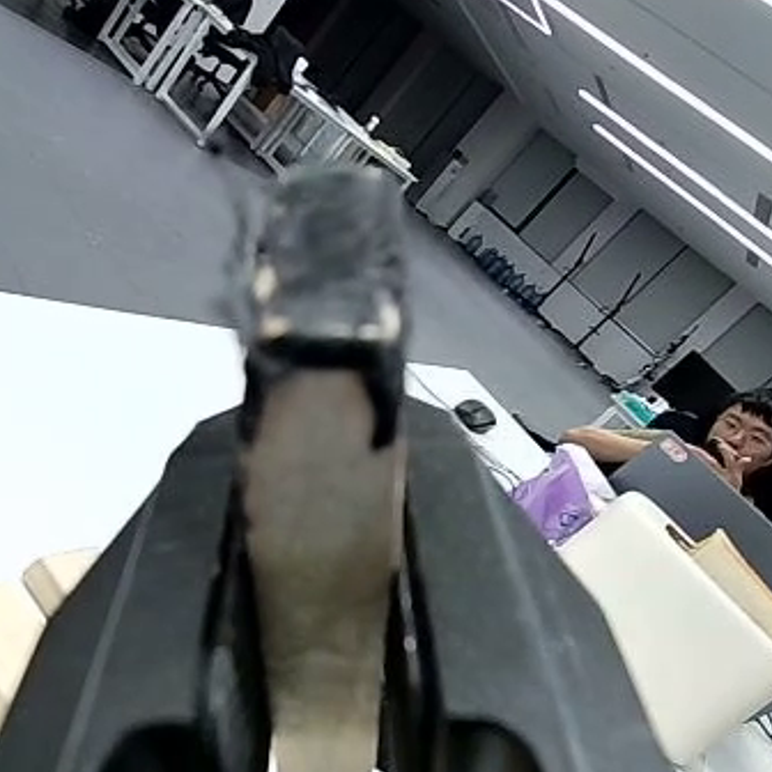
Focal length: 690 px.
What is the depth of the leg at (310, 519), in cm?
6.1
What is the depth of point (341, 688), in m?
0.073
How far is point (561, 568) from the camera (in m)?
0.063
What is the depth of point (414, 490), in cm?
6.9
